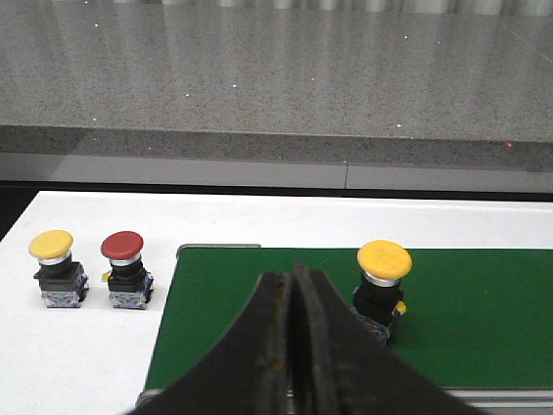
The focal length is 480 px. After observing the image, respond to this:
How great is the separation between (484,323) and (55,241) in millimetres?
387

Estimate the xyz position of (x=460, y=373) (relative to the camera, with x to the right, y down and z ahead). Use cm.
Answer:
(13.3, 12.0, 35.0)

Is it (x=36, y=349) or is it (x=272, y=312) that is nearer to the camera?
(x=272, y=312)

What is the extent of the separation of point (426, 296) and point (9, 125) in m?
0.532

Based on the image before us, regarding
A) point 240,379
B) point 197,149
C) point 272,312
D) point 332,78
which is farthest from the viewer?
point 332,78

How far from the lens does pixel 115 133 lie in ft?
2.000

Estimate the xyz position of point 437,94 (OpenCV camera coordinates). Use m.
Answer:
(0.236, -0.166, 0.696)

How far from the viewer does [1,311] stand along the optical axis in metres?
0.488

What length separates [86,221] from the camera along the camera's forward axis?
1.999 ft

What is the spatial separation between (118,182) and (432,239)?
417 mm

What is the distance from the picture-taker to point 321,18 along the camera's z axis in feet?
3.415

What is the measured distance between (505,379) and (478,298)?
7.9 cm

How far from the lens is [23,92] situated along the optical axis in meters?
0.689

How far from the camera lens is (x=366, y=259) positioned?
355 mm

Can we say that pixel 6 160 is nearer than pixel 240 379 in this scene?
No

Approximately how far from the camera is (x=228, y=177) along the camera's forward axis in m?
0.645

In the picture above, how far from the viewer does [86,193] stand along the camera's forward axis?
66.2cm

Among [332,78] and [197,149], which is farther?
[332,78]

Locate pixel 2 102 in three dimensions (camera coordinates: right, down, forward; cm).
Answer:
(-37.0, -14.3, 66.1)

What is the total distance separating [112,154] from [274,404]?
60.9cm

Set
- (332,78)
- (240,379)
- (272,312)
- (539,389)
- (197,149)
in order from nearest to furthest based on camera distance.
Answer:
(240,379) < (272,312) < (539,389) < (197,149) < (332,78)

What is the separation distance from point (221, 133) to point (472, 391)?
398mm

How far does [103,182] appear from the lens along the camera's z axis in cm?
66.0
